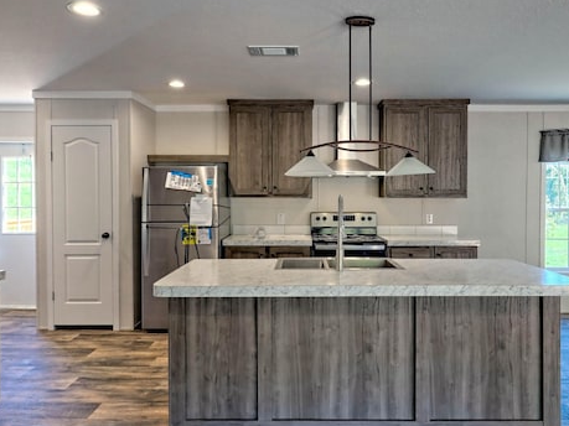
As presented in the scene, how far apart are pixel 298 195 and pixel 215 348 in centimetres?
296

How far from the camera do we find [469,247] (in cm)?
502

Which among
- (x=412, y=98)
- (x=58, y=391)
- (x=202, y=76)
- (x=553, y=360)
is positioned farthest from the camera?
(x=412, y=98)

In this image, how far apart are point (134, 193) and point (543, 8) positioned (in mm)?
3836

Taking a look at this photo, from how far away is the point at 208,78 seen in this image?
14.6 feet

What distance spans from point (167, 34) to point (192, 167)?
186cm

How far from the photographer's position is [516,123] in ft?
18.5

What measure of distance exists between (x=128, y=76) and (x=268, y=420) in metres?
3.06

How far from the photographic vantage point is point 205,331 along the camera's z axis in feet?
8.82

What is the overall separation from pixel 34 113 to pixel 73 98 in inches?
30.8

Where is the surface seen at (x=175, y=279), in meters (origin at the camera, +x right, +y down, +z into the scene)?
(-0.57, 0.35, 2.67)

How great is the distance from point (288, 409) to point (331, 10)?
2171 millimetres

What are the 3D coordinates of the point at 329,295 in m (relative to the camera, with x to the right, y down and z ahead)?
(0.21, 0.40, 2.42)

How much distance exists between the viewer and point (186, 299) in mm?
2690

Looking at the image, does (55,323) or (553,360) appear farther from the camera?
(55,323)

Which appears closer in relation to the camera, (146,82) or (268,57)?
(268,57)

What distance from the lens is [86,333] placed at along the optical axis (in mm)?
4859

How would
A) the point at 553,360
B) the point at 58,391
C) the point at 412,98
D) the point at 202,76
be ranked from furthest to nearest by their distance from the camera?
1. the point at 412,98
2. the point at 202,76
3. the point at 58,391
4. the point at 553,360

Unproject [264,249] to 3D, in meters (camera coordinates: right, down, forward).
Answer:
(-0.20, 0.37, 5.07)

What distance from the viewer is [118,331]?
496 cm

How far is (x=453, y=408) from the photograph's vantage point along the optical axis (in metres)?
2.66

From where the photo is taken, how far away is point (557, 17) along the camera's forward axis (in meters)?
2.90

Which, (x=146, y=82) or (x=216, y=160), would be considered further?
(x=216, y=160)
